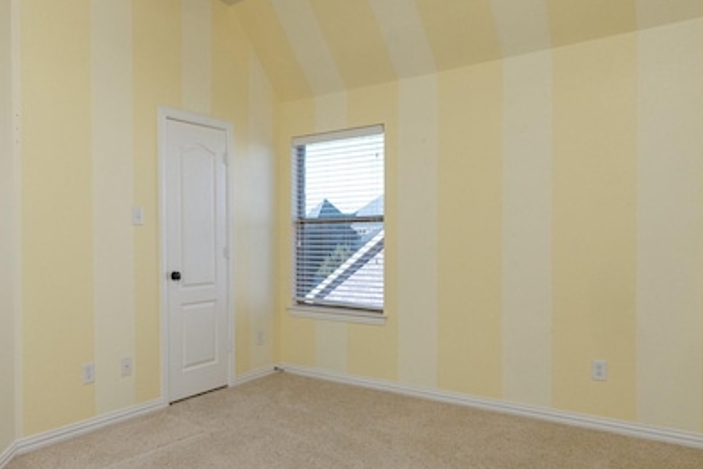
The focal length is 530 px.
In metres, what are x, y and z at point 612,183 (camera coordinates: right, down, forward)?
(1.56, -0.30, 3.53)

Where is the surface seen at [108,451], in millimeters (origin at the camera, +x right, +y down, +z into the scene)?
(-1362, 1219, 2738)

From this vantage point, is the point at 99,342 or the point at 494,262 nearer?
the point at 99,342

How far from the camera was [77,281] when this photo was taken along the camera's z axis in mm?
2979

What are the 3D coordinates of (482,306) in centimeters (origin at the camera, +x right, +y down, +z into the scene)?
(89, 52, 387)

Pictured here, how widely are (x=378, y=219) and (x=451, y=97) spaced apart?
1.04 meters

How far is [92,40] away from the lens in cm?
312

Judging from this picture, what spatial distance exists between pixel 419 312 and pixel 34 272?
8.78 feet

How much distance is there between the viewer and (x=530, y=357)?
12.2 feet

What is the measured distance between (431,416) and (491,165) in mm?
1768

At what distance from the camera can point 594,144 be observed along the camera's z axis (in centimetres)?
358

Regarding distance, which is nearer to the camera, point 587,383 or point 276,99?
point 587,383

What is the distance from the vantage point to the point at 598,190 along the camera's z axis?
356 centimetres

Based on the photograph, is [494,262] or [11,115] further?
[494,262]

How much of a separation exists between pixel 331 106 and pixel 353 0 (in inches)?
34.5

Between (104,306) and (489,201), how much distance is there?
2.70 m

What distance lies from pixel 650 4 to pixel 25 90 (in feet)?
11.7

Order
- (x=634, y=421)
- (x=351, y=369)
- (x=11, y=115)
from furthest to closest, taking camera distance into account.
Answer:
(x=351, y=369)
(x=634, y=421)
(x=11, y=115)

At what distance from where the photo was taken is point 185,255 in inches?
147

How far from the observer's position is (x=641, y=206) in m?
3.45

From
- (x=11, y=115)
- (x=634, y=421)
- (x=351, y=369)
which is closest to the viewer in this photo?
(x=11, y=115)

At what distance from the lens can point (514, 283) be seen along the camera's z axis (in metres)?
3.78

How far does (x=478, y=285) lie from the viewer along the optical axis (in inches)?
153
